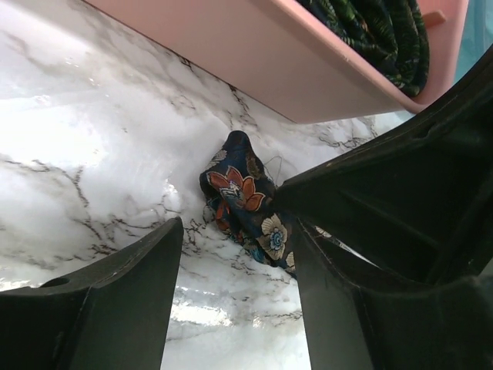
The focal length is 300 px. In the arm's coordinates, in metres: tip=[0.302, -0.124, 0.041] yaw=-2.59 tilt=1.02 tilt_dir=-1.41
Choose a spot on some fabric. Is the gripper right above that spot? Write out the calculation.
Fabric: at (239, 190)
Going straight down, the gripper lands at: (226, 225)
Error right in the image ≈ 0.002 m
Error up in the image ≈ 0.018 m
Image right, in the arm's axes = (cos(yaw), sin(yaw)) = (cos(-2.59), sin(-2.59)) = (-0.852, -0.524)
Image up, in the arm's axes = (-sin(yaw), cos(yaw)) = (0.524, -0.852)
Move = error right × image right + error up × image up = 0.002 × (-0.852, -0.524) + 0.018 × (0.524, -0.852) = (0.008, -0.016) m
Goal = tip + move = (0.302, -0.124) + (0.008, -0.016) = (0.310, -0.140) m
Length of the move = √(0.008² + (-0.016)²) = 0.018 m
Lined up (within 0.02 m)? 0.018 < 0.02, so yes
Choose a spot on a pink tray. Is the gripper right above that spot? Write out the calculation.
Pink tray: at (266, 46)
Going straight down, the gripper lands at: (226, 225)
Error right in the image ≈ -0.002 m
Error up in the image ≈ 0.077 m
Image right, in the arm's axes = (cos(yaw), sin(yaw)) = (cos(-2.59), sin(-2.59)) = (-0.852, -0.524)
Image up, in the arm's axes = (-sin(yaw), cos(yaw)) = (0.524, -0.852)
Move = error right × image right + error up × image up = -0.002 × (-0.852, -0.524) + 0.077 × (0.524, -0.852) = (0.042, -0.065) m
Goal = tip + move = (0.302, -0.124) + (0.042, -0.065) = (0.344, -0.189) m
Length of the move = √(0.042² + (-0.065)²) = 0.077 m
Lined up (within 0.02 m)? 0.077 ≥ 0.02, so no
